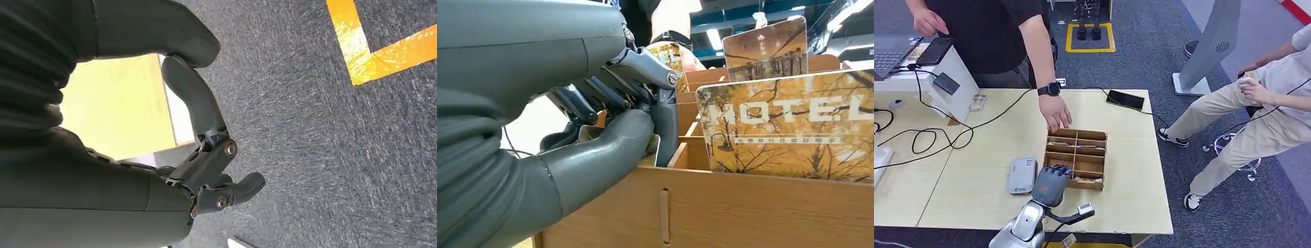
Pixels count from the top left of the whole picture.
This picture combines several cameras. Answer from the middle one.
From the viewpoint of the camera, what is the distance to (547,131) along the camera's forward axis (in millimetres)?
623

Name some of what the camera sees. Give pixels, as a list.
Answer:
- card [651,152]

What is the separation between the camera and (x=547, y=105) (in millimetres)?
626
